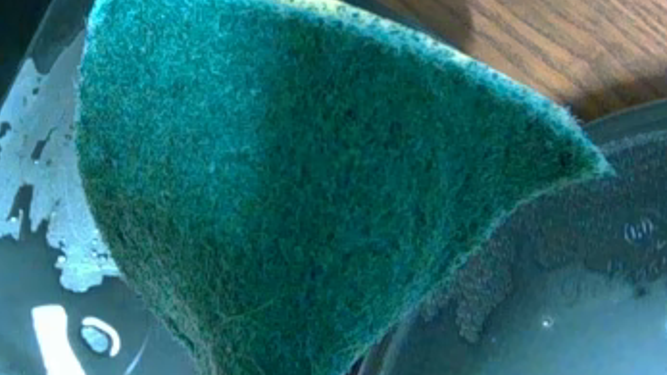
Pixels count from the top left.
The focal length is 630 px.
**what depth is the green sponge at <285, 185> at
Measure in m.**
0.069 metres

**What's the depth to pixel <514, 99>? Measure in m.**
0.070 metres

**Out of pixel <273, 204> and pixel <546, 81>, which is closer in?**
pixel <273, 204>

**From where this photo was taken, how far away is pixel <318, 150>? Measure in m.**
0.069 metres

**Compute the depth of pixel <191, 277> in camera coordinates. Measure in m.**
0.073 metres

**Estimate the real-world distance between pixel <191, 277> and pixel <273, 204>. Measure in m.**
0.014 metres

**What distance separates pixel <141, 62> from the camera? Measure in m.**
0.070 metres

